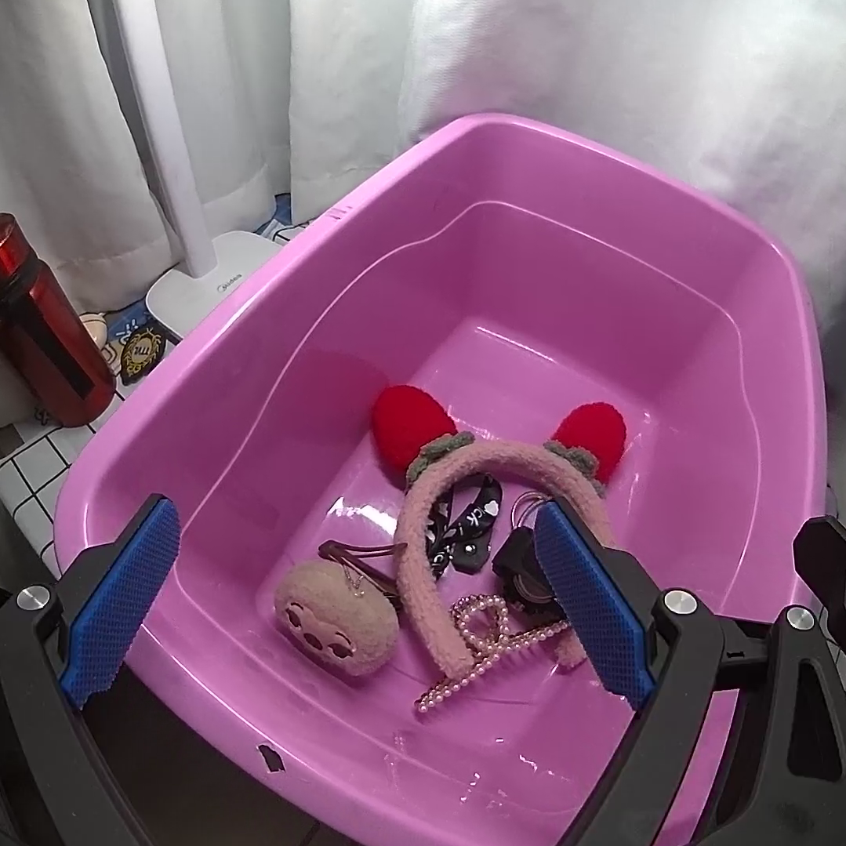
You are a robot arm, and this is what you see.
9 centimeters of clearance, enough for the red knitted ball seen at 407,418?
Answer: Yep.
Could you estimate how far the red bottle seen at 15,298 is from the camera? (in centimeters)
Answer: 26.1
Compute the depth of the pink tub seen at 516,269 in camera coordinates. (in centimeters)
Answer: 35.2
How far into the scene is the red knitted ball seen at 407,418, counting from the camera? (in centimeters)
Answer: 31.8
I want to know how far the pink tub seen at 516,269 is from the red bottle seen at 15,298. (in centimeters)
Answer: 36.4
